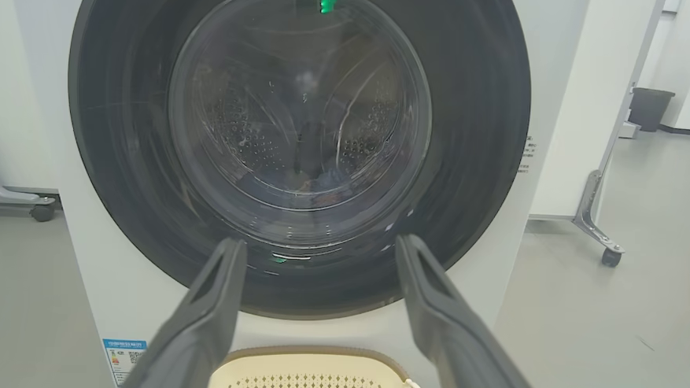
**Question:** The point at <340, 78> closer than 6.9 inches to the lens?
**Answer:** No

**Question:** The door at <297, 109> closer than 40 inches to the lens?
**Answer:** Yes

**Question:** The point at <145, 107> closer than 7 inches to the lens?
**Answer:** No

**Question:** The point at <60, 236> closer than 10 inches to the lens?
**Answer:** No

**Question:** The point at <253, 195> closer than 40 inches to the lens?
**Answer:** Yes

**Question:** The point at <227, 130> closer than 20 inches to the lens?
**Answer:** Yes

